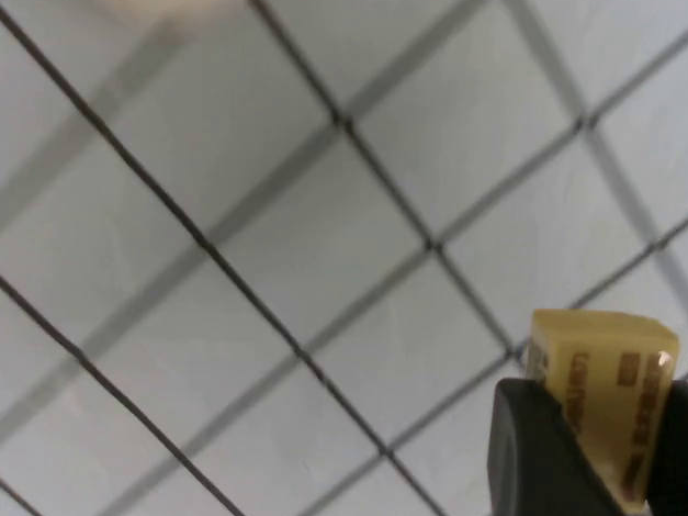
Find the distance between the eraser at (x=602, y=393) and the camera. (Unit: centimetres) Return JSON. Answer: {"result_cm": 10.7}
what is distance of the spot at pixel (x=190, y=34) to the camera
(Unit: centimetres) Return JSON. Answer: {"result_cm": 18.3}
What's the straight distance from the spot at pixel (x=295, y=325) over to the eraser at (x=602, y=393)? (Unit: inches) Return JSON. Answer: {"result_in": 4.6}
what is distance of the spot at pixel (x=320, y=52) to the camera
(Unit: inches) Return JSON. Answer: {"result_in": 7.6}
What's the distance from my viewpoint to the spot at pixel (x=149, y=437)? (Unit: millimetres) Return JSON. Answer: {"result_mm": 208}
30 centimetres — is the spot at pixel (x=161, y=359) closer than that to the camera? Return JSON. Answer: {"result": true}
